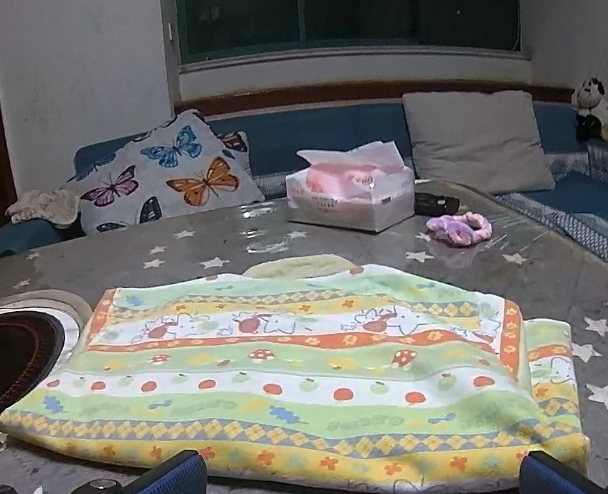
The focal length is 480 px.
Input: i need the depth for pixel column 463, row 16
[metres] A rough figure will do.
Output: Around 2.62 m
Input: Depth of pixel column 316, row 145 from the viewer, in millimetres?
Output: Around 1932 mm
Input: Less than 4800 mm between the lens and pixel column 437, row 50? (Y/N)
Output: Y
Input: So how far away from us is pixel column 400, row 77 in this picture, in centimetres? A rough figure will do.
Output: Around 247 cm
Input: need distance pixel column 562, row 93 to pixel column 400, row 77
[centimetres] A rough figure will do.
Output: Around 89 cm
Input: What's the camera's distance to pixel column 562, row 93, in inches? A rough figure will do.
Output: Around 90 in
